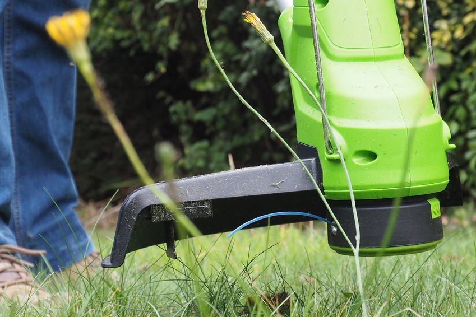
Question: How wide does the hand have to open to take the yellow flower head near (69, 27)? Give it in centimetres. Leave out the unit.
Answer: 2.2

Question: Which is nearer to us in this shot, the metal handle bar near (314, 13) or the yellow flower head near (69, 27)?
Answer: yellow flower head

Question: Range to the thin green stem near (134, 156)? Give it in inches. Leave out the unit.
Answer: 25.4

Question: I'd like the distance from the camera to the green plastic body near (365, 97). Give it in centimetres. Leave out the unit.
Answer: 92.9

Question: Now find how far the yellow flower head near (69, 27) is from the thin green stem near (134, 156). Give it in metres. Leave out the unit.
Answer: 0.104

